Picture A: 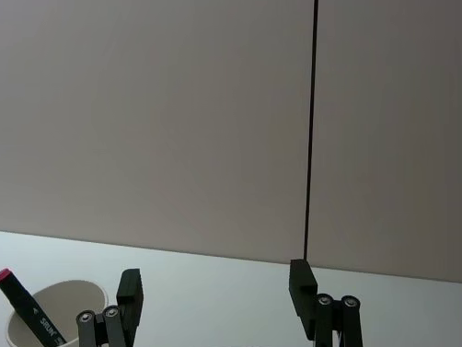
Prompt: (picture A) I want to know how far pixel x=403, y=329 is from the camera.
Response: 53.6cm.

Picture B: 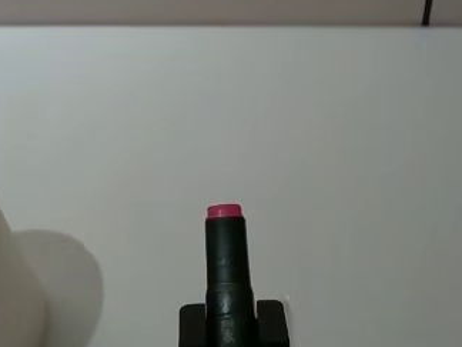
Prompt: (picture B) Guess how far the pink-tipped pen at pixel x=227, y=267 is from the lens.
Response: 18.2cm.

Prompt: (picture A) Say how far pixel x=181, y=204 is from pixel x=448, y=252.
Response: 42.1cm.

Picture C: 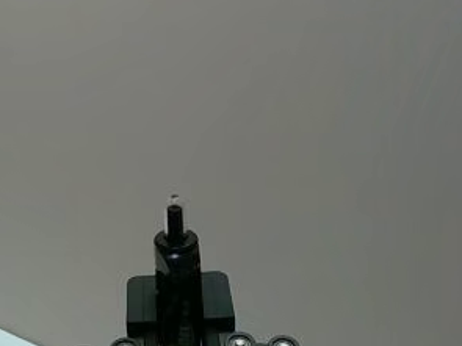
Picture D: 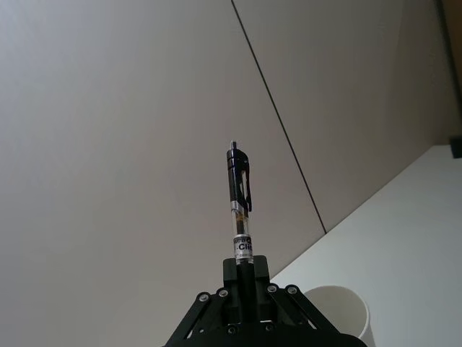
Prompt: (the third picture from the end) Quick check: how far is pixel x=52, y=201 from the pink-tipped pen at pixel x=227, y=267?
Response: 23.7cm.

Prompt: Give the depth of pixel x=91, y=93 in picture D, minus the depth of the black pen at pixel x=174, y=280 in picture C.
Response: 27.5cm.

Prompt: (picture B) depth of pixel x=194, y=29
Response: 46.5cm.

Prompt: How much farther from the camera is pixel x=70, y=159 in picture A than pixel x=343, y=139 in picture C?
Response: 12.8cm.

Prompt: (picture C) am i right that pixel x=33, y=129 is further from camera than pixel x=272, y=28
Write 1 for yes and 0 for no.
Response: 1

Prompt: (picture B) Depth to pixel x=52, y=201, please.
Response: 38.5cm.

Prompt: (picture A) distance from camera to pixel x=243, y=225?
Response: 61.0cm.

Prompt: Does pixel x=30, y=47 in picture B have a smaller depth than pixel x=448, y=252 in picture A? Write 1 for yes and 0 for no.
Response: 1

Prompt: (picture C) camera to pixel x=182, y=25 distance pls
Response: 52.8cm.

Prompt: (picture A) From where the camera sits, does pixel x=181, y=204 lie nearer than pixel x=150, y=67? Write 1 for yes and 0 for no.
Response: 0

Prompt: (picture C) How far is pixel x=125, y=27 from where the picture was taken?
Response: 54.8cm.

